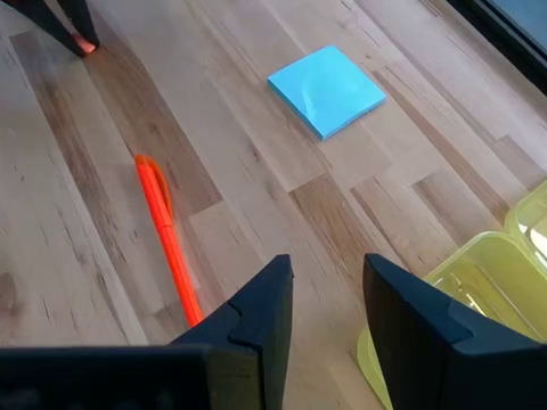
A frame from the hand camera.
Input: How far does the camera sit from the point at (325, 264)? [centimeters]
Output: 26.2 centimeters
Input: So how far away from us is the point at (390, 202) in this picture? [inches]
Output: 11.2 inches
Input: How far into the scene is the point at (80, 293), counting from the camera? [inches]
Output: 9.7 inches
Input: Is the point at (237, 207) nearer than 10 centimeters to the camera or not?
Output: no
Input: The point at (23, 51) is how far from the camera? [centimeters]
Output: 32.9 centimeters
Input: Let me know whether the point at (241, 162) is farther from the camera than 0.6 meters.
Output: no
